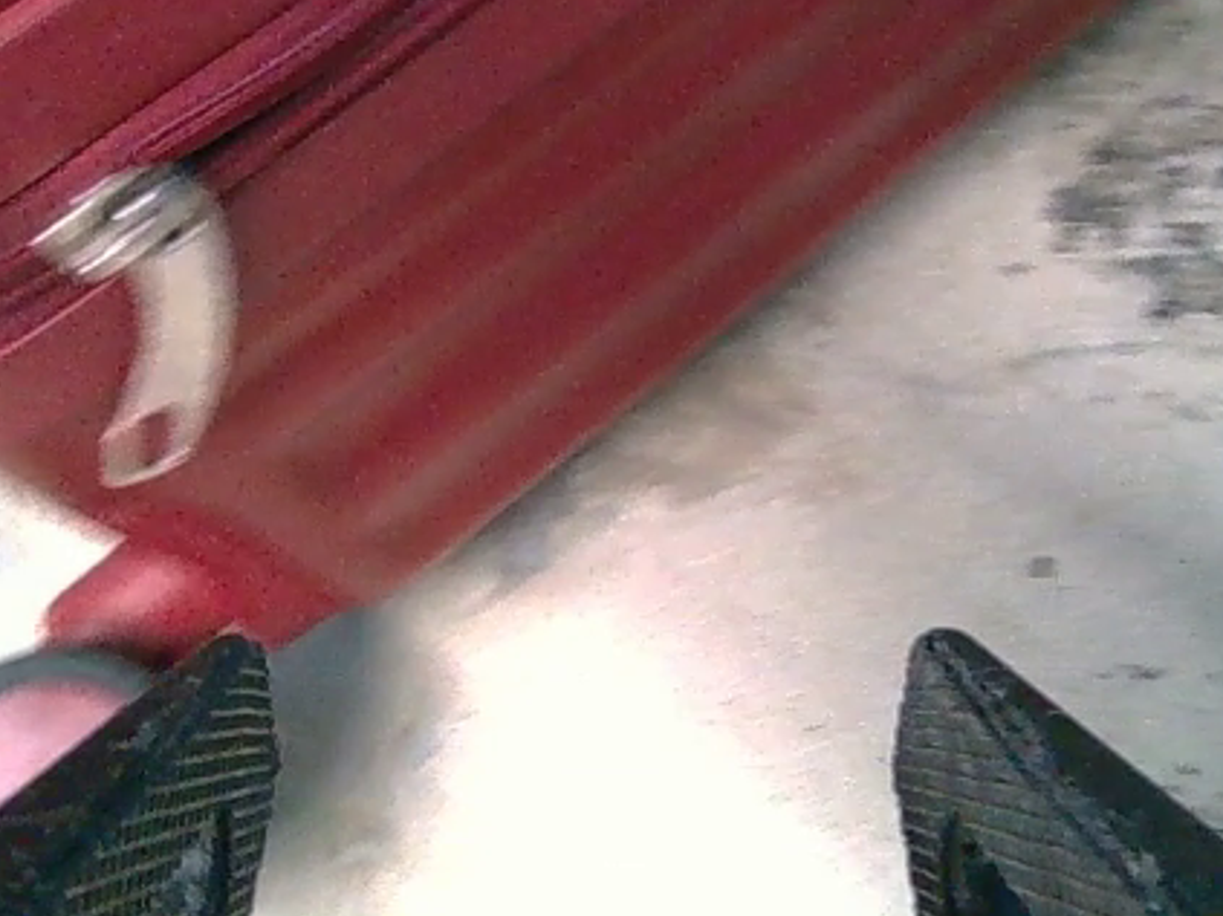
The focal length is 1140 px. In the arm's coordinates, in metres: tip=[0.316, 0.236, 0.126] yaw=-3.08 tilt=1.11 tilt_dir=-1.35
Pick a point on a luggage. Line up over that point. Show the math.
Luggage: pixel (241, 67)
Where the gripper would land: (809, 883)
Error right in the picture: about -0.031 m
Error up in the picture: about 0.064 m
Picture right, in the arm's axes = (cos(yaw), sin(yaw)) = (cos(-3.08), sin(-3.08)) = (-0.998, -0.062)
Picture up, in the arm's axes = (-sin(yaw), cos(yaw)) = (0.062, -0.998)
Move = error right * picture right + error up * picture up = -0.031 * (-0.998, -0.062) + 0.064 * (0.062, -0.998) = (0.035, -0.062) m
Target = tip + move = (0.316, 0.236) + (0.035, -0.062) = (0.351, 0.174) m
Distance to move = sqrt(0.035^2 + (-0.062)^2) = 0.071 m
Lined up before the move (within 0.02 m)? 0.071 >= 0.02, so no
